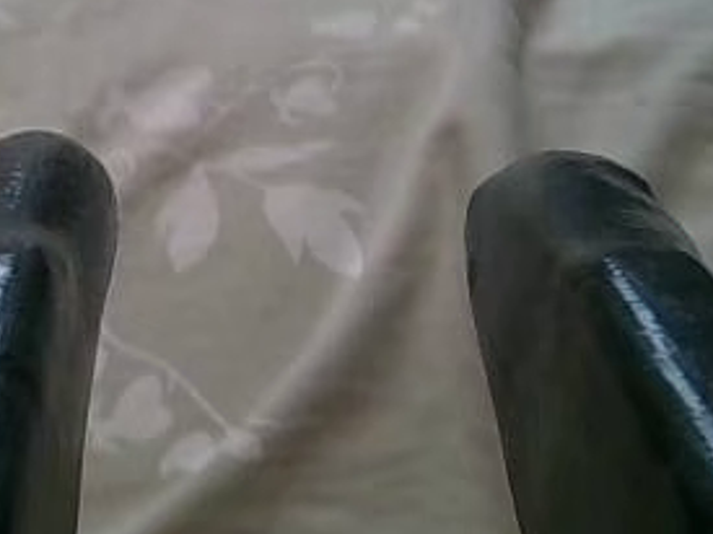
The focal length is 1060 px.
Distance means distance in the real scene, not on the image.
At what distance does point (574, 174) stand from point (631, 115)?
11.80 inches

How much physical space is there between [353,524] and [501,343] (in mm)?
204

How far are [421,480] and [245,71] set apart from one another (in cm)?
16.4

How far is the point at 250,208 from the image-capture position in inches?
13.67

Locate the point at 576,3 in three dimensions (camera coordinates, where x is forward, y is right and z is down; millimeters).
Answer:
(412, 84, -102)

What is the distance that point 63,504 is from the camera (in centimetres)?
7.6

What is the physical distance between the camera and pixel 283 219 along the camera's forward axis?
1.132 ft

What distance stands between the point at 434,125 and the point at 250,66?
0.238 feet

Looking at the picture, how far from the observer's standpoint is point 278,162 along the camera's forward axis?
358mm

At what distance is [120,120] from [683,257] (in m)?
0.309

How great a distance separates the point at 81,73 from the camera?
378mm

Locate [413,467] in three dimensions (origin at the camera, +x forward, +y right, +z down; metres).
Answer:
(0.303, 0.015, 0.055)

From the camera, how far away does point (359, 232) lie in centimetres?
34.3

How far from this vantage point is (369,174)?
1.170ft

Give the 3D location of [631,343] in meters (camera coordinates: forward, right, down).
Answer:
(0.072, 0.018, 0.005)

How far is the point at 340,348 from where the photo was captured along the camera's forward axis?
0.318 metres

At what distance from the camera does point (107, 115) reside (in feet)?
1.203
